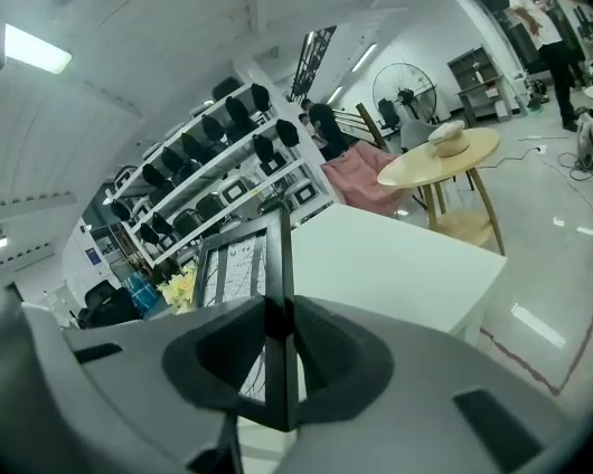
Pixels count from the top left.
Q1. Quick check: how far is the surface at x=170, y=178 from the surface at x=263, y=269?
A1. Just about 185 cm.

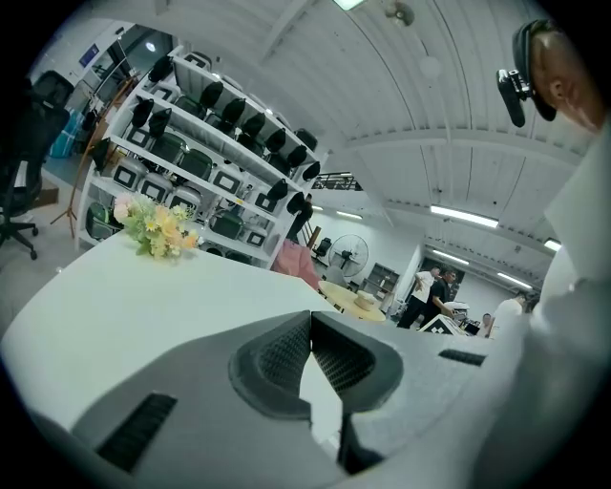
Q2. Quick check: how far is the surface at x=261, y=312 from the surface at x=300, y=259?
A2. Just about 184 cm.

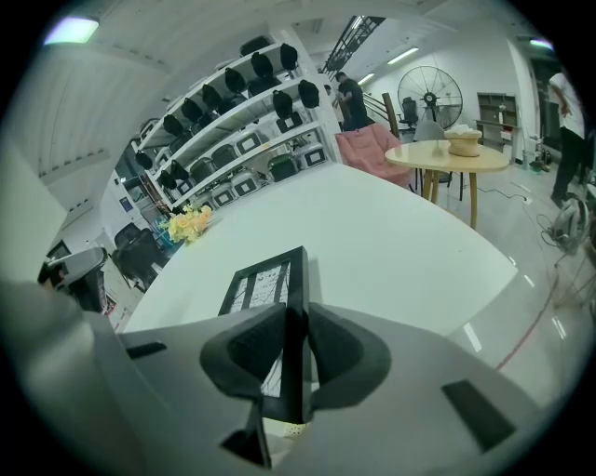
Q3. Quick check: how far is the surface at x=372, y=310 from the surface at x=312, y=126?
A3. Just about 139 cm.

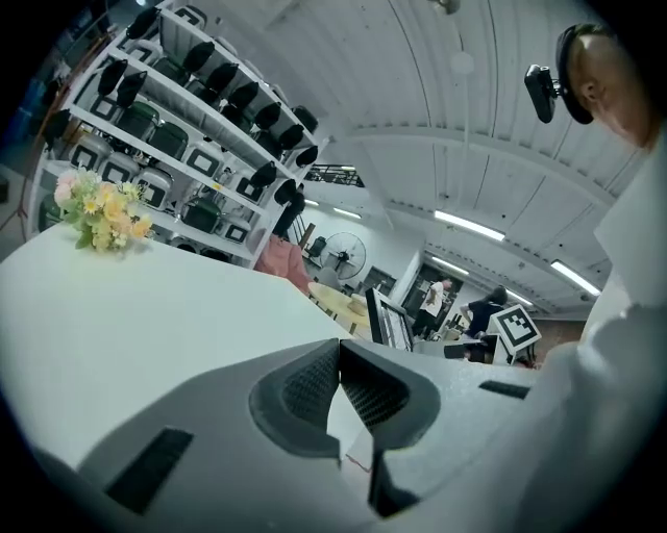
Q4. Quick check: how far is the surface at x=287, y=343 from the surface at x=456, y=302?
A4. Just about 567 cm.

